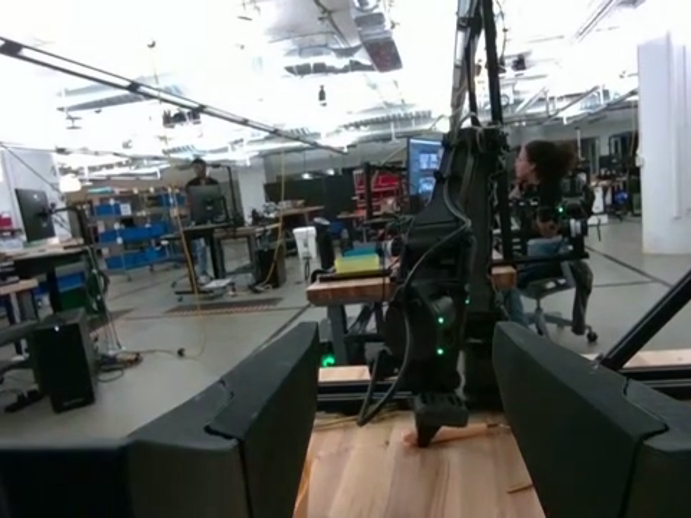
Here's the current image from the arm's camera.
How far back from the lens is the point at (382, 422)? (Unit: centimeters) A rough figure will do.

About 66 cm.

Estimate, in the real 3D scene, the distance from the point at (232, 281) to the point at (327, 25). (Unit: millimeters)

Close to 3154 mm.

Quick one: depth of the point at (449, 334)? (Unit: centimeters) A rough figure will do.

It's 51 cm away.

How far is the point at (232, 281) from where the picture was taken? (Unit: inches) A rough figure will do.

About 233 in from the camera.

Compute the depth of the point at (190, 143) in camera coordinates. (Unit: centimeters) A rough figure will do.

Maybe 581 cm.

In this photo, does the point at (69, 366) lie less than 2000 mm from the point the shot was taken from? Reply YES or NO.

NO.

